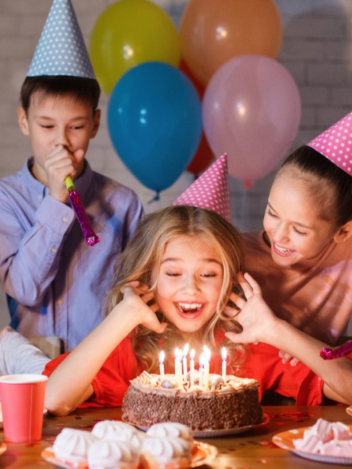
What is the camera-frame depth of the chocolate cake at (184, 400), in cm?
159.3
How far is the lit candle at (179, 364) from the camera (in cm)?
169.5
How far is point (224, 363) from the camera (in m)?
1.735
